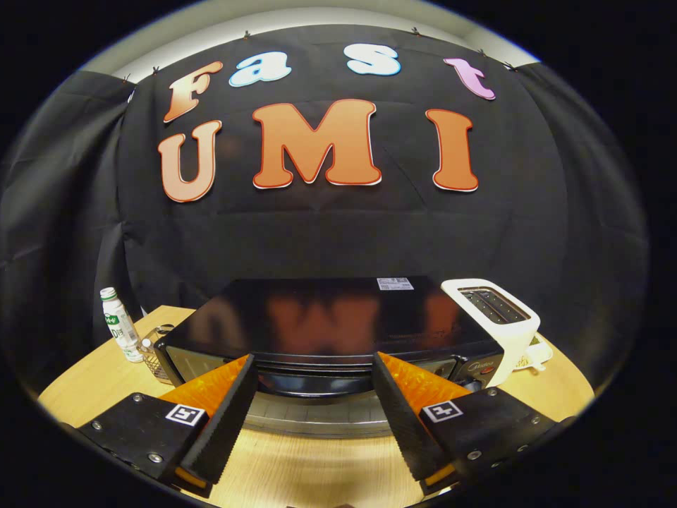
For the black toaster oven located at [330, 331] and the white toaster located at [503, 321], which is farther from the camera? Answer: The white toaster, by depth.
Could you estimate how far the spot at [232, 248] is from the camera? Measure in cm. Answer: Roughly 62.5 cm from the viewpoint.
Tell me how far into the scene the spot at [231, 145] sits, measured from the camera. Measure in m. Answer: 0.546 m from the camera.
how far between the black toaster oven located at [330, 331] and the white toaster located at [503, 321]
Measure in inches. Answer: Best guess: 9.7 in.
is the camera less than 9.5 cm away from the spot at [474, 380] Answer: nope
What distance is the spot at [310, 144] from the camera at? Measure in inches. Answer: Approximately 21.2 in.
